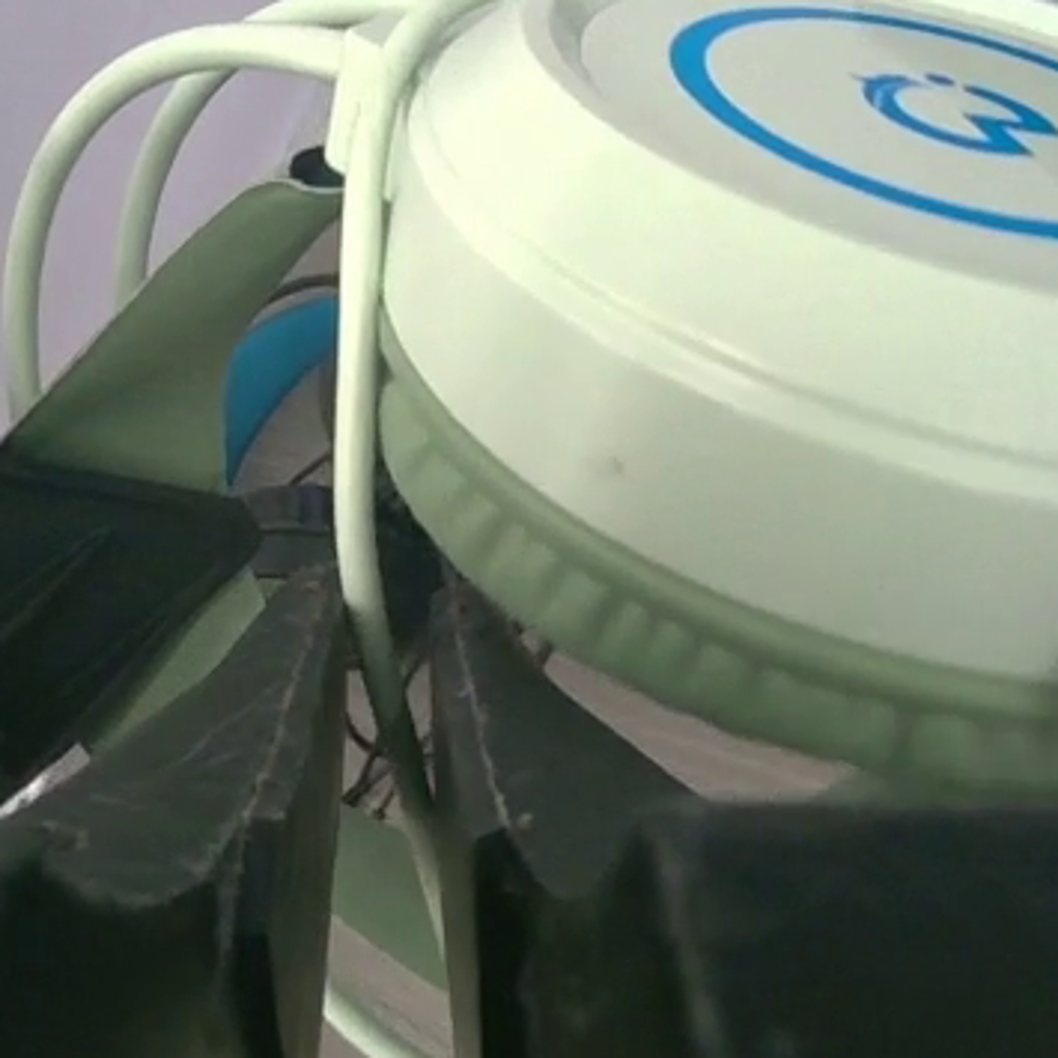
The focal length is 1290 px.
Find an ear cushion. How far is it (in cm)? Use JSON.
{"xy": [797, 689], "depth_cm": 10.7}
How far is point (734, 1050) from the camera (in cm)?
3.2
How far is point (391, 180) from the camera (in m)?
0.13
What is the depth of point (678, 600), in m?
0.11
